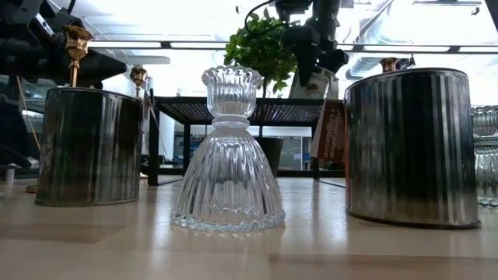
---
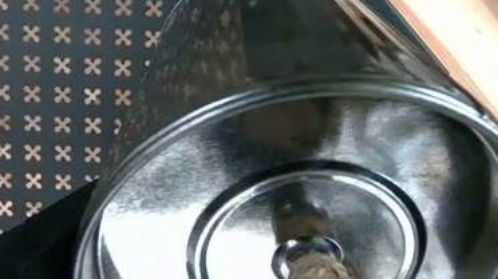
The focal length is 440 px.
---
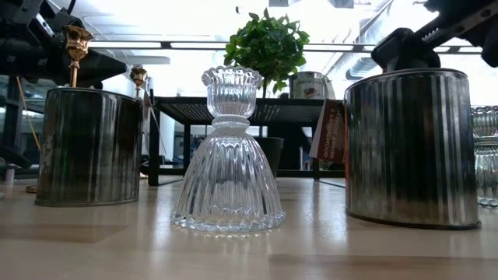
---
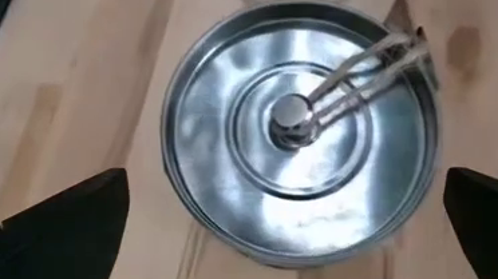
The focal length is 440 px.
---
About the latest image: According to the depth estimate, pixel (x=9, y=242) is 68 mm from the camera.
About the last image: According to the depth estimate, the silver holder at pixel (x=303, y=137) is 120 mm from the camera.
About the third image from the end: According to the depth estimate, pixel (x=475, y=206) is 82 mm from the camera.
